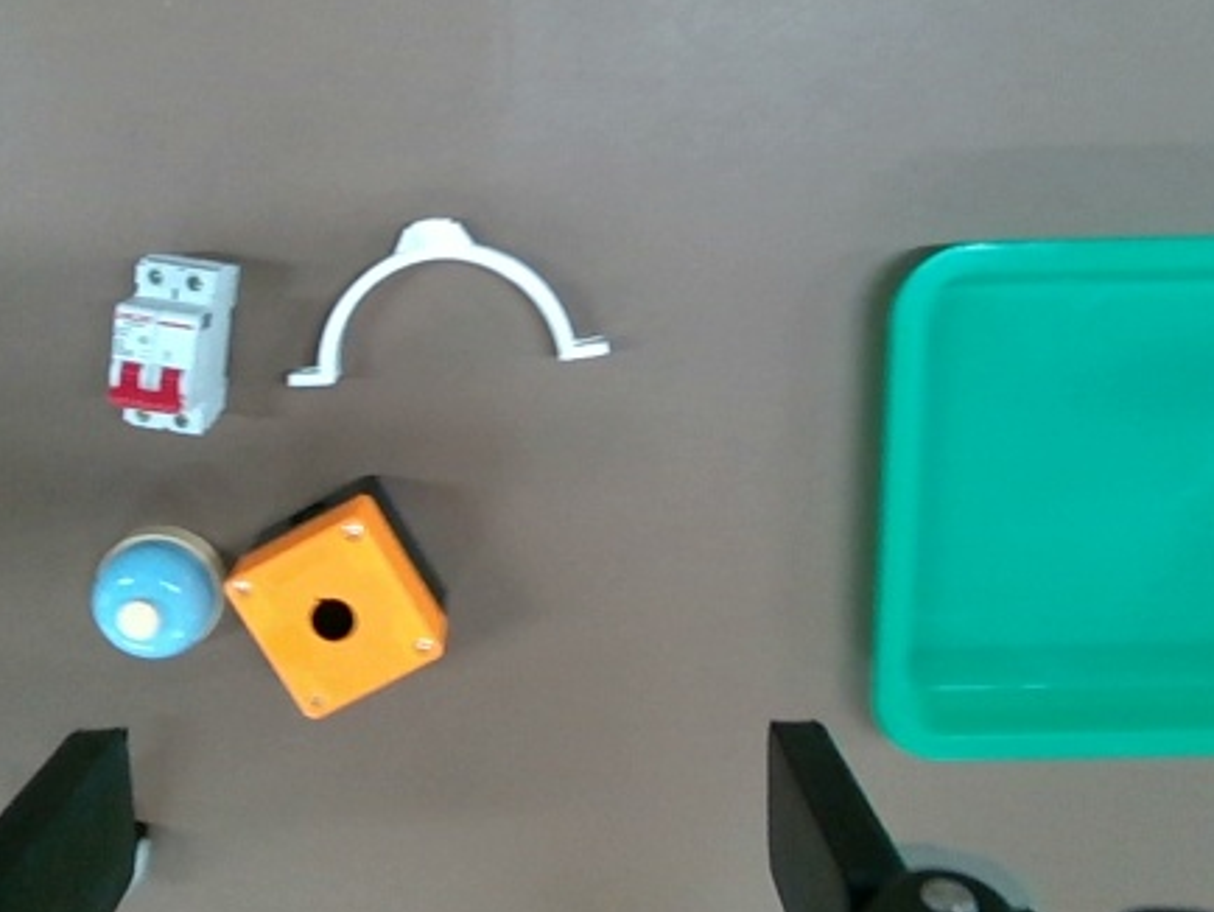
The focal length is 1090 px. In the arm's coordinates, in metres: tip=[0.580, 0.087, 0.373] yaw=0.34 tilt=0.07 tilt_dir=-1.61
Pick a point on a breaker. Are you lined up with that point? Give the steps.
Breaker: pixel (169, 331)
Where the gripper would land: (512, 332)
Gap right in the picture ≈ -0.147 m
Gap up in the picture ≈ 0.013 m
Picture right, in the arm's axes = (cos(yaw), sin(yaw)) = (cos(0.34), sin(0.34)) = (0.943, 0.333)
Picture up, in the arm's axes = (-sin(yaw), cos(yaw)) = (-0.333, 0.943)
Move = gap right * picture right + gap up * picture up = -0.147 * (0.943, 0.333) + 0.013 * (-0.333, 0.943) = (-0.143, -0.037) m
New position = tip + move = (0.580, 0.087) + (-0.143, -0.037) = (0.437, 0.050) m
Length of the move = sqrt((-0.143)^2 + (-0.037)^2) = 0.148 m
Lined up (within 0.02 m)? 0.148 >= 0.02, so no
